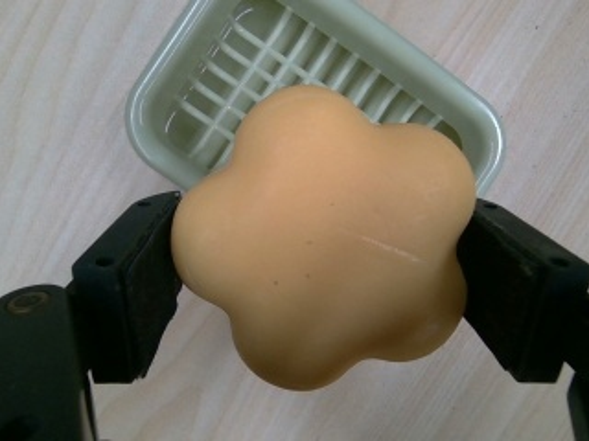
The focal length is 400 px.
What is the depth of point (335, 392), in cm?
17.6
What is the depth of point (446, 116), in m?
0.15
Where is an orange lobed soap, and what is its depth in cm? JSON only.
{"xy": [317, 228], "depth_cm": 7.7}
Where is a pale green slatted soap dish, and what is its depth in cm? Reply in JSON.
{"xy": [245, 48], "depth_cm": 15.4}
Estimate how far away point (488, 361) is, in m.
0.18
